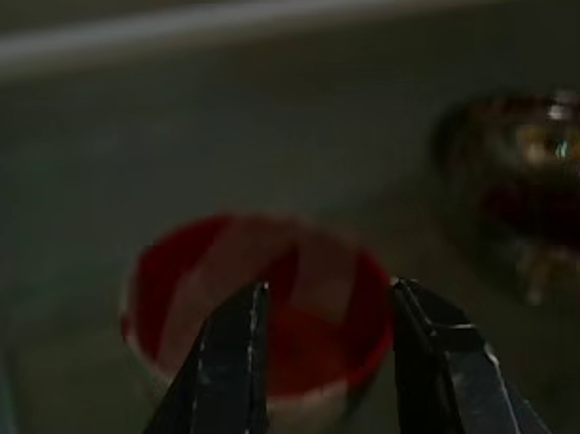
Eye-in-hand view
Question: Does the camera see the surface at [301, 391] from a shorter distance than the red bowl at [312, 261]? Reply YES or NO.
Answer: YES

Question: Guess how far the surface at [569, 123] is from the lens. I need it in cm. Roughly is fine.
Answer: 48 cm

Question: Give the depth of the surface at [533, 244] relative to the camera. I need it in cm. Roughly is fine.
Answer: 38 cm

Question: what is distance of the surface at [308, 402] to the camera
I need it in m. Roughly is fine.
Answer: 0.31 m

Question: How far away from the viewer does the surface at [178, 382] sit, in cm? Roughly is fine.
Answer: 8 cm

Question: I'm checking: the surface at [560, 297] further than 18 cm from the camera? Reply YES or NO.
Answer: YES

